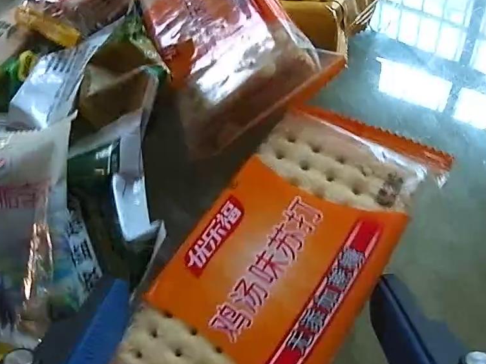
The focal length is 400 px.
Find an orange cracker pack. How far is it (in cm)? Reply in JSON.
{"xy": [242, 323], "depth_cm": 10.1}
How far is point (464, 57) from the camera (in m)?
0.195
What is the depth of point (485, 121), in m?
0.174
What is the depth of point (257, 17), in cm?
13.7
